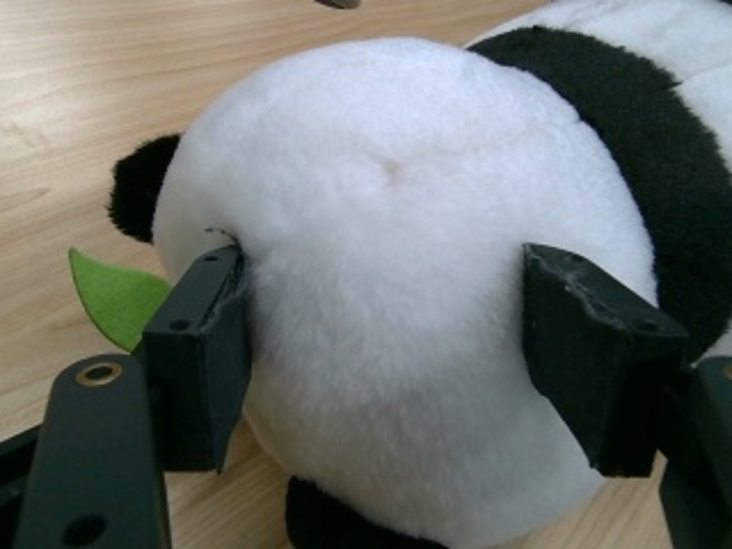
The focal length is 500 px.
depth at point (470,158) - 4.0 inches.
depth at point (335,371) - 3.7 inches.
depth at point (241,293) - 3.6 inches.
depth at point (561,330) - 3.3 inches.
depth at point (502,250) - 3.9 inches.
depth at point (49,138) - 7.9 inches.
